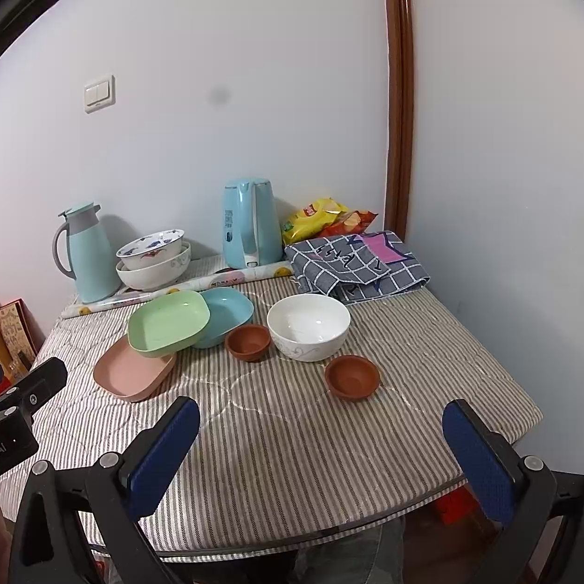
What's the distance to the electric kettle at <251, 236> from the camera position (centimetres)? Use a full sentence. Measured from the camera, the electric kettle at <251, 236> is 55.9 cm away.
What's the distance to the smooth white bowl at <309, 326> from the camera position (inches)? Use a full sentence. The estimated depth of the smooth white bowl at <309, 326> from the camera is 18.3 in.
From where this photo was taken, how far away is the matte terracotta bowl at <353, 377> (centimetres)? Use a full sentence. The depth of the matte terracotta bowl at <353, 377> is 39.5 cm.
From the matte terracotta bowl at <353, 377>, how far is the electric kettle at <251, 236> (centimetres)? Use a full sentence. The direct distance between the matte terracotta bowl at <353, 377> and the electric kettle at <251, 236> works out to 35.2 cm.
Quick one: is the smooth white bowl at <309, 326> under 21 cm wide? Yes
